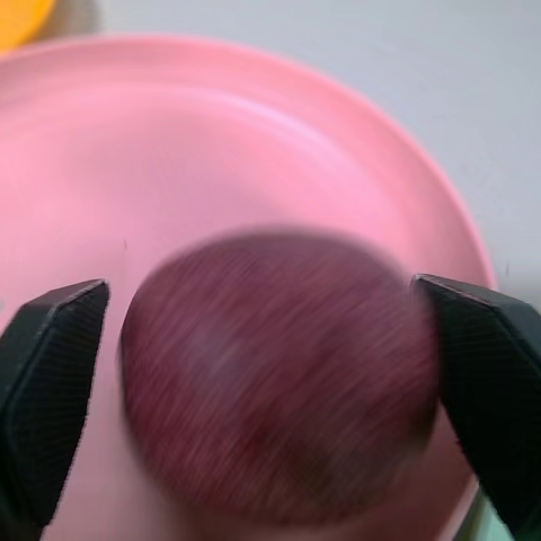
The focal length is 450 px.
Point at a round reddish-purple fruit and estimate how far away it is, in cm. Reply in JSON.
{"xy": [272, 378], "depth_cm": 7.2}
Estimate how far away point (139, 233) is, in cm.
14.2
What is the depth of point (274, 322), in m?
0.074
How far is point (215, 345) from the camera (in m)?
0.075
